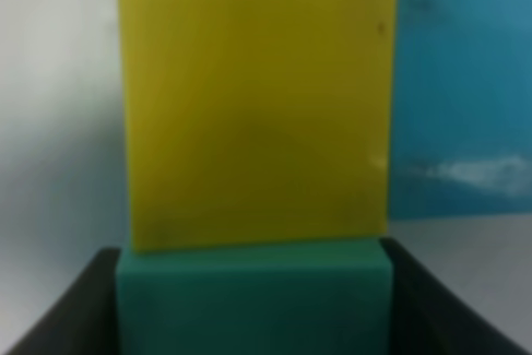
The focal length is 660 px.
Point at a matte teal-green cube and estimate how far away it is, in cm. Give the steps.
Location: (252, 304)
Edge pixels: (117, 304), (391, 304)
Span in pixels = 391 - 117 = 274 px
Actual span ≈ 4.6 cm
Depth = focal length · actual span / span in pixels = 660 · 4.6 / 274 = 11.1 cm
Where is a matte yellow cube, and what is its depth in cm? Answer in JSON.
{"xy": [255, 113], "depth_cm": 10.9}
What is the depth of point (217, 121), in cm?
11.0
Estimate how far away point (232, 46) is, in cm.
10.7
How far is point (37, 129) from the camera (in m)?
0.141
